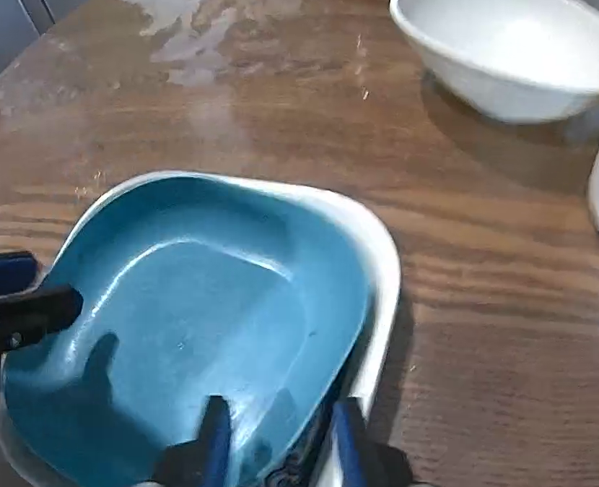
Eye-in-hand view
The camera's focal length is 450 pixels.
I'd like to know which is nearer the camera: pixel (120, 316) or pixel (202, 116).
pixel (120, 316)
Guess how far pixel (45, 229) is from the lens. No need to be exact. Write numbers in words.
twenty-three centimetres
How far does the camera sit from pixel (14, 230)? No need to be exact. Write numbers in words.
twenty-four centimetres
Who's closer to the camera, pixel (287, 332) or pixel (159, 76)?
pixel (287, 332)
